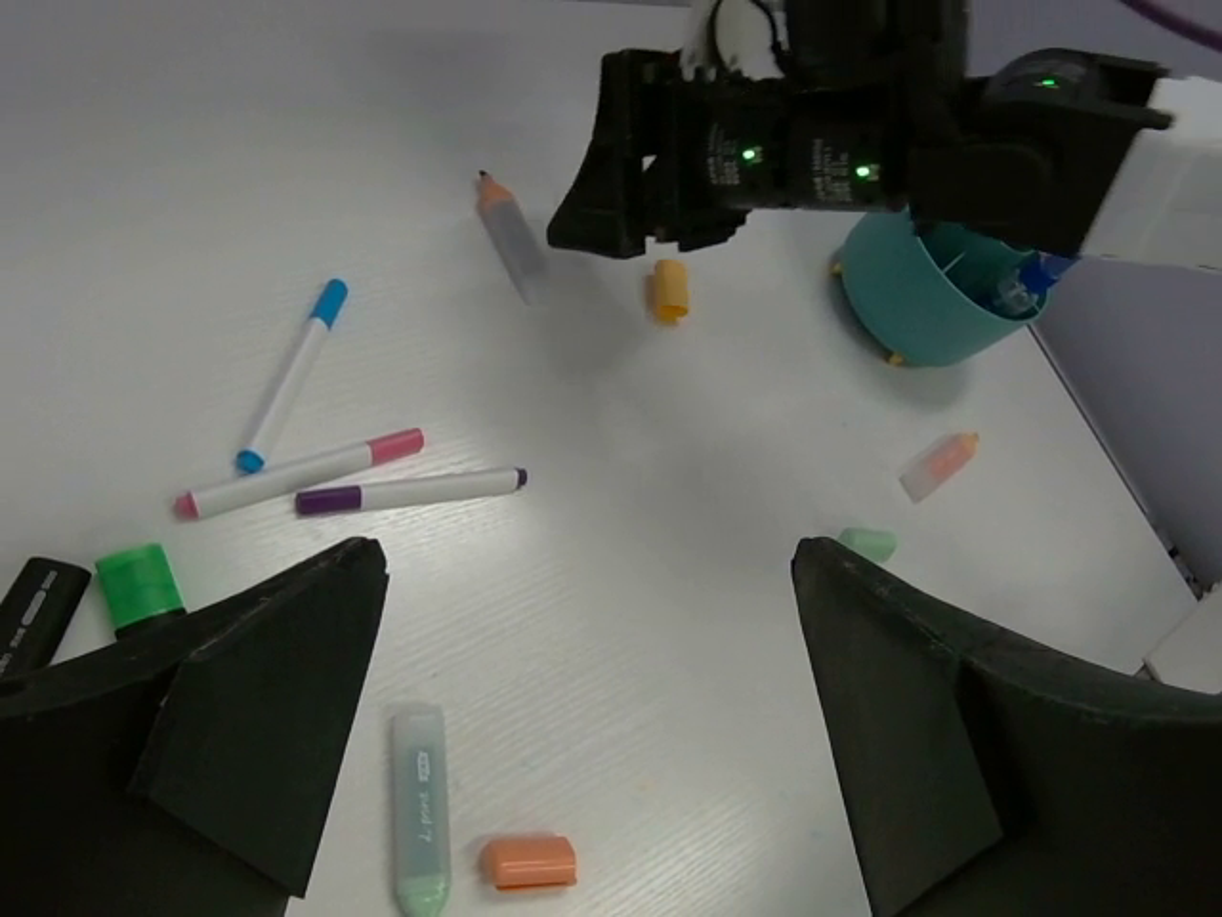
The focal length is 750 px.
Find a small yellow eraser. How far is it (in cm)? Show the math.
Location: (669, 306)
Edges: (669, 260), (669, 323)
Apparent size = 323 − 260 = 63 px
Actual size ≈ 4.5 cm
Distance from the camera = focal length × actual size / apparent size = 750 × 4.5 / 63 = 53.6 cm
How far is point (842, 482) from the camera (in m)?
0.538
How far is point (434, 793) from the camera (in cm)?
33.6
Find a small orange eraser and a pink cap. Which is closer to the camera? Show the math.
Small orange eraser: at (520, 864), depth ≈ 33.7 cm
Pink cap: at (392, 447), depth ≈ 39.4 cm
Comparison: 33.7 < 39.4
Closer to the camera: small orange eraser
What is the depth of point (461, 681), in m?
0.371
